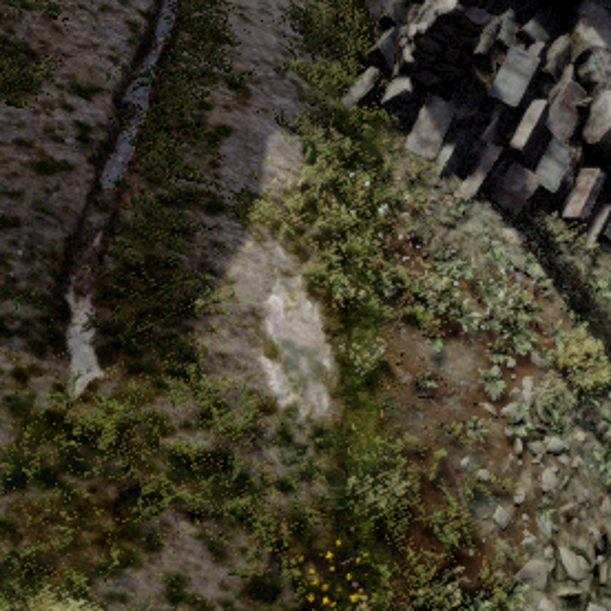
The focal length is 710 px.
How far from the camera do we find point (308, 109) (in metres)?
7.44

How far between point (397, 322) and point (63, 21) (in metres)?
4.27

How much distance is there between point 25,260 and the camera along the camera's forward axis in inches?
213

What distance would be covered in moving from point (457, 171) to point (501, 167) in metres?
0.51

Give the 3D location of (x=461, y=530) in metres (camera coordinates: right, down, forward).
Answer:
(1.25, 1.81, 5.64)

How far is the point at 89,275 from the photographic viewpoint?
555 centimetres

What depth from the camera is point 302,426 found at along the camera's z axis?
5.53 m

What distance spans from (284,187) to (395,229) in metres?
1.24

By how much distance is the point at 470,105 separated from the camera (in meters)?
8.15

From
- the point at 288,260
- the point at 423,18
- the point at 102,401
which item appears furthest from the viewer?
the point at 423,18

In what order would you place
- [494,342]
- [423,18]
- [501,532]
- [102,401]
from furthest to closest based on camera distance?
[423,18] → [494,342] → [501,532] → [102,401]

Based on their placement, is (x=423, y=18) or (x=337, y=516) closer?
(x=337, y=516)

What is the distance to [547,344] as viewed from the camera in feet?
23.2

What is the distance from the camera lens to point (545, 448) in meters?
6.38

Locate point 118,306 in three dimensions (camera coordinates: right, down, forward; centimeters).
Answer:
(-142, 2, 534)

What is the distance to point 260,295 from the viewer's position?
19.6 ft

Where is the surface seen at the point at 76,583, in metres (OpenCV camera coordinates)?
(-1.43, 1.74, 4.30)

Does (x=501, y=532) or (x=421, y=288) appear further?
(x=421, y=288)

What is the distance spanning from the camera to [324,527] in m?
5.18

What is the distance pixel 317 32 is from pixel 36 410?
5301mm

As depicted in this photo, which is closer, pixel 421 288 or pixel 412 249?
pixel 421 288

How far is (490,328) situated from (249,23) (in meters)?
4.16

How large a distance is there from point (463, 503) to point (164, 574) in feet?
8.31
